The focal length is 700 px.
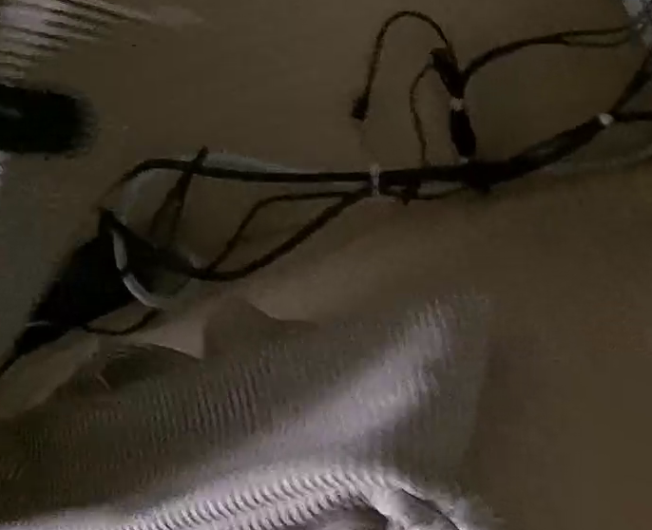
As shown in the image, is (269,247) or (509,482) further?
(269,247)

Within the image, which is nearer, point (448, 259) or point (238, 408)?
point (238, 408)

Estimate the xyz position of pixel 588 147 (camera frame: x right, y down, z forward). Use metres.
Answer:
(0.171, -0.082, 0.447)

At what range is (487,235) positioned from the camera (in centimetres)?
42.1

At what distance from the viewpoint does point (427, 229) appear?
0.45 meters

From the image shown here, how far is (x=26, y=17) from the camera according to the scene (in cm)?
19.0

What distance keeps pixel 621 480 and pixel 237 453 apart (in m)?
0.14

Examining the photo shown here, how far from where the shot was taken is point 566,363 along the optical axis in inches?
11.83

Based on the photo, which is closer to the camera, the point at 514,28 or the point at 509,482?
the point at 509,482

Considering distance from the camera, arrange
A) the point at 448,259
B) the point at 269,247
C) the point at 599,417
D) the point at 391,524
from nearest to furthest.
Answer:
the point at 391,524 < the point at 599,417 < the point at 448,259 < the point at 269,247

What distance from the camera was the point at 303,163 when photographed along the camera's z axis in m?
0.48

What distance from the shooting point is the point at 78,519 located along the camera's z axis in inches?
10.35

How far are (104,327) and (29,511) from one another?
0.674 ft

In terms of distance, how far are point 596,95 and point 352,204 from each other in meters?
0.18

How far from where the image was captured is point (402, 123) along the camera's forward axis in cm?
46.6

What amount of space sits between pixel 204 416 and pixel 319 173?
0.22m

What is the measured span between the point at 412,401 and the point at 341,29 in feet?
0.91

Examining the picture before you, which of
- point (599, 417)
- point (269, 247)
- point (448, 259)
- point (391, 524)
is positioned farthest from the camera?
point (269, 247)

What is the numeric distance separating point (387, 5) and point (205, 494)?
0.32 meters

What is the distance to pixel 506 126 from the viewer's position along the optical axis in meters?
0.45

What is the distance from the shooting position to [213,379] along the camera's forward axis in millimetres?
303

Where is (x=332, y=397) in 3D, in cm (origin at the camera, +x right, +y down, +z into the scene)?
(0.2, 5.1, 27.3)

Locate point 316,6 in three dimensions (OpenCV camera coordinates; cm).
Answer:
(-0.6, -16.8, 44.1)
